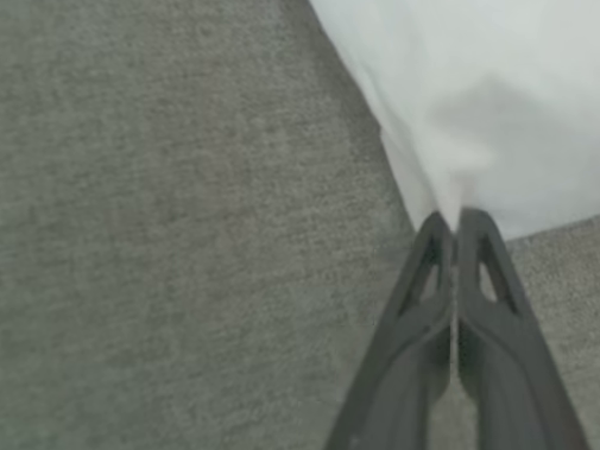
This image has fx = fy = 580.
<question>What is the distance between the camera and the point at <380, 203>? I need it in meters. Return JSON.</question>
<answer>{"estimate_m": 0.106}</answer>
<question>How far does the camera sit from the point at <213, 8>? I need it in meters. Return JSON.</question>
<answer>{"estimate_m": 0.106}</answer>
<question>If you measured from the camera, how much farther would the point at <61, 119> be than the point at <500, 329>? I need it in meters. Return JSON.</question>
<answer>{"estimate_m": 0.031}</answer>
